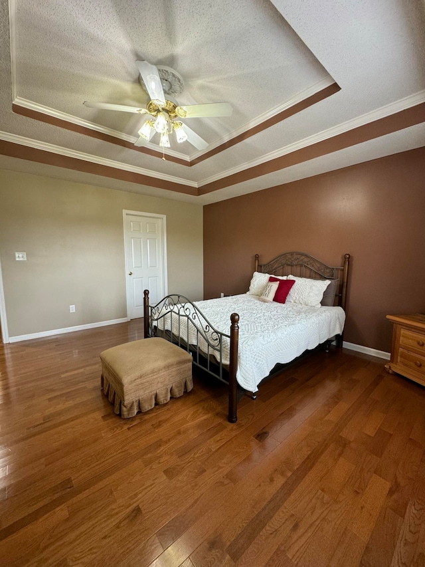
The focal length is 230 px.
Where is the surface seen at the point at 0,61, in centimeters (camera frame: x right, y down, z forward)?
(-159, -167, 171)

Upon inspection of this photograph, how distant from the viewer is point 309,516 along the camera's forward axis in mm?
1168

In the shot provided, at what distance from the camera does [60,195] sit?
364 cm

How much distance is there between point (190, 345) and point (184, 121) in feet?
8.55

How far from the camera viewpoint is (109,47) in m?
1.71

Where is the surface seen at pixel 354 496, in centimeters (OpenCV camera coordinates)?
(79, 118, 126)

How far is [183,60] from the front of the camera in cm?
183

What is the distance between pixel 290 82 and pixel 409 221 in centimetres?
203

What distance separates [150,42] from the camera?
169 cm

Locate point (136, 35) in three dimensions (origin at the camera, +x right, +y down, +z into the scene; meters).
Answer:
(-0.55, -1.78, 1.63)

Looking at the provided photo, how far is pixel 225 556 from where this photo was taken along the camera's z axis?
101 cm

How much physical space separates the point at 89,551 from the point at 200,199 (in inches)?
190

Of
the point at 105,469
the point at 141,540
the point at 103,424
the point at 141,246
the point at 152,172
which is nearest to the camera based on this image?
the point at 141,540

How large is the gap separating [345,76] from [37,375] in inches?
161

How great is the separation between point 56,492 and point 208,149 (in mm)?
3798

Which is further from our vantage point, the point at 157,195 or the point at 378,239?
the point at 157,195

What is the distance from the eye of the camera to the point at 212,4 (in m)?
1.43

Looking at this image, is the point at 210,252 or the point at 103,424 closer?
the point at 103,424

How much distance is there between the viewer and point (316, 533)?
1092mm

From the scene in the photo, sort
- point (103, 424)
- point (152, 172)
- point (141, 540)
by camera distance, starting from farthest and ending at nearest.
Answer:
point (152, 172) > point (103, 424) > point (141, 540)

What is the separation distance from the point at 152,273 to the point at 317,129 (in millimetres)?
3691

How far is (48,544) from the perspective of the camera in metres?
1.05

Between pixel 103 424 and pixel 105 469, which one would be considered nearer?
pixel 105 469
